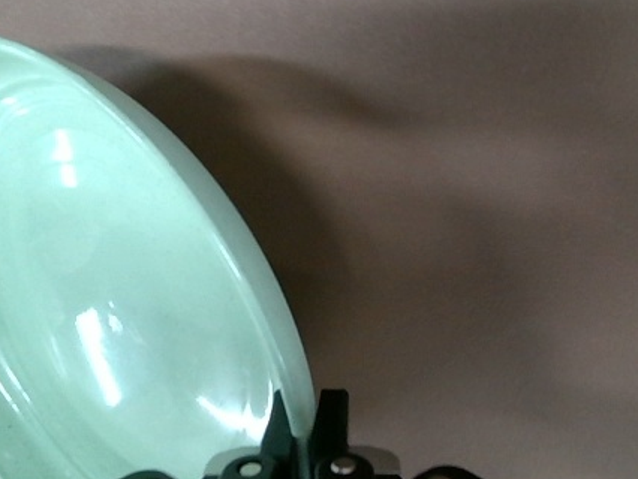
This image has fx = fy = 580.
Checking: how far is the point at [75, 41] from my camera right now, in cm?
I'd say 20.2 centimetres.
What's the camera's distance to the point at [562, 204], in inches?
Somewhere near 5.5 inches.
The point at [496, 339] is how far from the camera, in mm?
I'd say 161 millimetres.
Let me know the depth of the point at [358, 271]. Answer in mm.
The point at [358, 271] sits about 175 millimetres away.
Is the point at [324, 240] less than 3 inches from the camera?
no
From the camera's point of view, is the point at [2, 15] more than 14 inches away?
no
